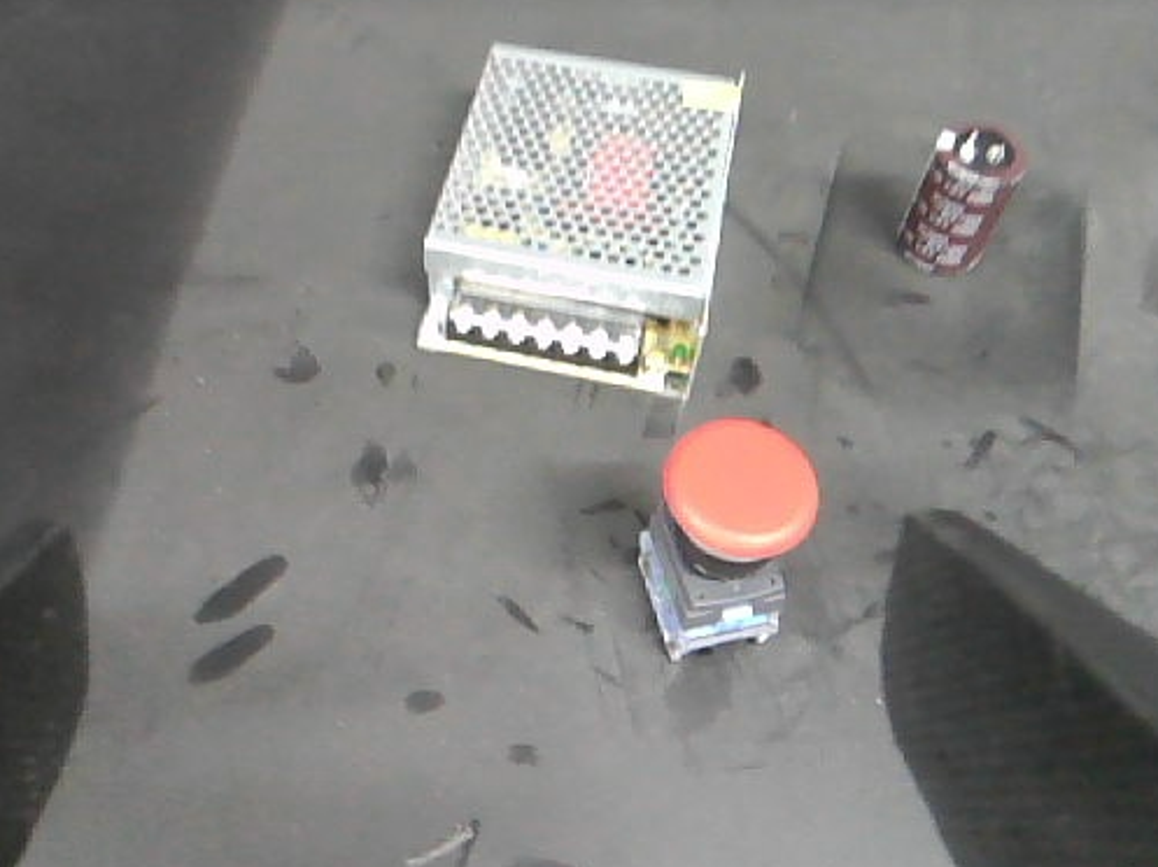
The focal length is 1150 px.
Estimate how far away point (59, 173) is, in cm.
46.4
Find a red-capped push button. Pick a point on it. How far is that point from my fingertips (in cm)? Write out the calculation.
Where the fingertips would meet: at (493, 594), depth ≈ 12.0 cm
Red-capped push button: at (739, 478), depth ≈ 29.3 cm
Ahead = object depth - fingertip depth = 29.3 - 12.0 = 17.3 cm
Right of the fingertips ≈ 6.3 cm
Down from the fingertips ≈ 1.4 cm
Total distance = √(ahead² + right² + down²) = √(17.3² + 6.3² + 1.4²) = 18.5 cm
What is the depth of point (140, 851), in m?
0.302
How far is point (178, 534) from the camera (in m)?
0.365
